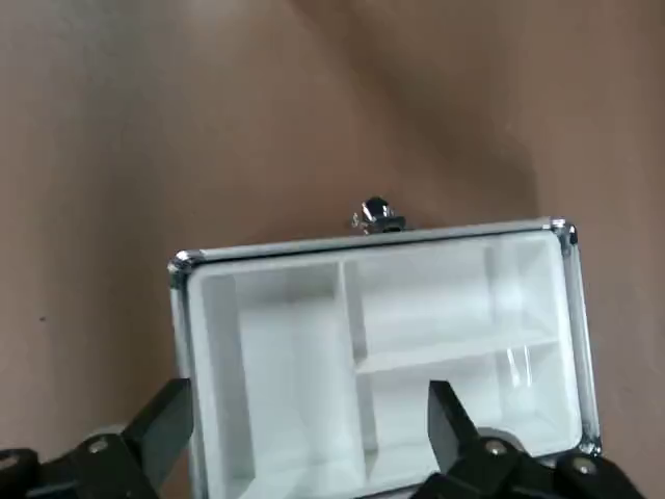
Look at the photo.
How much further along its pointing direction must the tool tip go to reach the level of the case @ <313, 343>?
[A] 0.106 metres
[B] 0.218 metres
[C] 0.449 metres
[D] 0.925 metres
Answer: A
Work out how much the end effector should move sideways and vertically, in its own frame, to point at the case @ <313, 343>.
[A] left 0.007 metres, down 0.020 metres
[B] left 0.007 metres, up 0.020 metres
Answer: A
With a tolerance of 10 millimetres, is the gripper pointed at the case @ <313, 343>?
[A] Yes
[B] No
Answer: B
